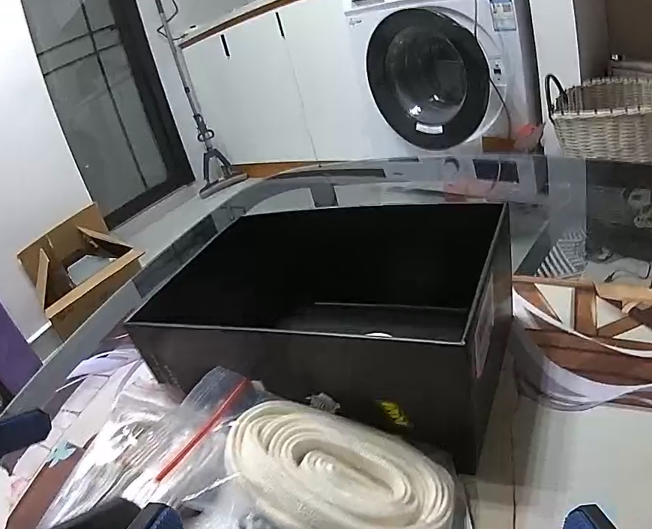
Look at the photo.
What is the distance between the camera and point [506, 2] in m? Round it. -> 1.1
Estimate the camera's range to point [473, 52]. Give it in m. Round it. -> 1.1
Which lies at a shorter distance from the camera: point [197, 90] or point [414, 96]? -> point [414, 96]
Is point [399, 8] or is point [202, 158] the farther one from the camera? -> point [202, 158]
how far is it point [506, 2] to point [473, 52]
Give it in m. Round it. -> 0.2
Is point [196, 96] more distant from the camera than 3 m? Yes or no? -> No
